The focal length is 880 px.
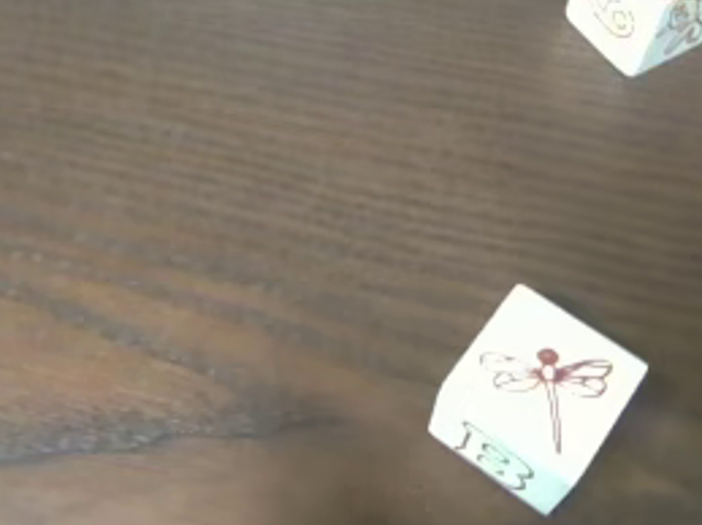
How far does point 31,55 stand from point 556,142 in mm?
149

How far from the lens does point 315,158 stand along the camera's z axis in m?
0.231

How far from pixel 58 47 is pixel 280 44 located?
2.50 inches

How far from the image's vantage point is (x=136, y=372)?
201 mm

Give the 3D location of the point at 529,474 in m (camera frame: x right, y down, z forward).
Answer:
(0.035, 0.042, 0.174)

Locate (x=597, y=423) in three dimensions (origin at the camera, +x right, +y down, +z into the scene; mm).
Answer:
(47, 30, 167)

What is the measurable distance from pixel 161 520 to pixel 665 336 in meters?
0.122

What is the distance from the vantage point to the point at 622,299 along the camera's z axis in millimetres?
213

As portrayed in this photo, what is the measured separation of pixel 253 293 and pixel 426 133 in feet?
0.214

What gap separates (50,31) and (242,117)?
6.6 centimetres

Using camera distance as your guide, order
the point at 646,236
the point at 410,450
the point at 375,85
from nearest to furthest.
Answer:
the point at 410,450 → the point at 646,236 → the point at 375,85

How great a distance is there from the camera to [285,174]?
229 millimetres

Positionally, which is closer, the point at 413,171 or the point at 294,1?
the point at 413,171

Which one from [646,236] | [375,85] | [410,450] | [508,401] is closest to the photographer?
[508,401]

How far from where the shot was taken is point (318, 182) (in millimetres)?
227

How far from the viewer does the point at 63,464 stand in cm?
19.1

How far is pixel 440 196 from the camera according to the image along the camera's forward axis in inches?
8.90

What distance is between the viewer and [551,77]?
24.6cm

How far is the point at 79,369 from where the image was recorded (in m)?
0.202

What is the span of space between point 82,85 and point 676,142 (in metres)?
0.162

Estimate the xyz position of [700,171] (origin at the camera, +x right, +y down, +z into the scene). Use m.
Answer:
(0.092, -0.024, 0.231)

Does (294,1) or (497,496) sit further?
(294,1)

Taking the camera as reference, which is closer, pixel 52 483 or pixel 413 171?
pixel 52 483
